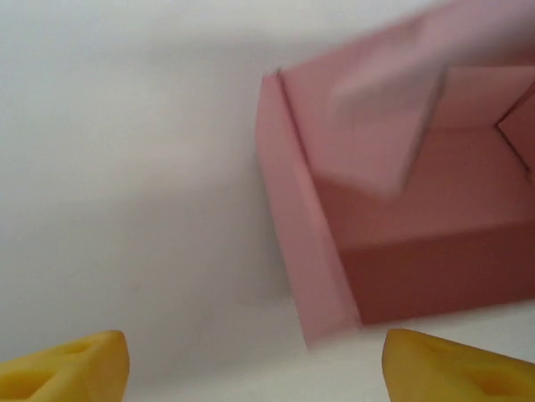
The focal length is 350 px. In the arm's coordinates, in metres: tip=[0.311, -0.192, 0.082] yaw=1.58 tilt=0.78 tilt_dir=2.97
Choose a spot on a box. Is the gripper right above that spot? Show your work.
Box: pixel (427, 146)
Where the gripper would land: (234, 339)
Offset right in the picture ≈ 0.102 m
Offset up in the picture ≈ 0.098 m
Picture right, in the arm's axes = (cos(yaw), sin(yaw)) = (cos(1.58), sin(1.58)) = (-0.009, 1.000)
Picture up, in the arm's axes = (-sin(yaw), cos(yaw)) = (-1.000, -0.009)
Move = offset right × picture right + offset up × picture up = 0.102 × (-0.009, 1.000) + 0.098 × (-1.000, -0.009) = (-0.099, 0.101) m
Goal = tip + move = (0.311, -0.192) + (-0.099, 0.101) = (0.212, -0.091) m
Distance to move = √((-0.099)² + 0.101²) = 0.141 m
Lined up (within 0.02 m)? 0.141 ≥ 0.02, so no
